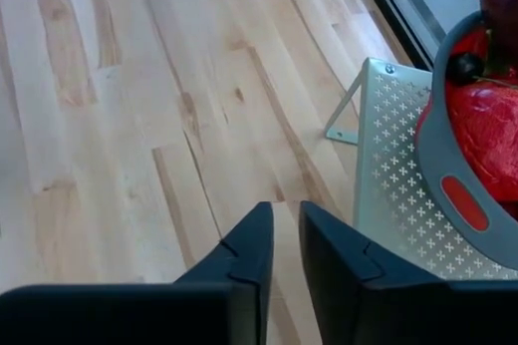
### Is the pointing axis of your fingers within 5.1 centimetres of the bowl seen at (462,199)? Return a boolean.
False

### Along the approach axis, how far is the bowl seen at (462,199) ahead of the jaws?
6.5 centimetres.

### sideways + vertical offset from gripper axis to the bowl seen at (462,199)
10.1 centimetres right, 2.6 centimetres down.

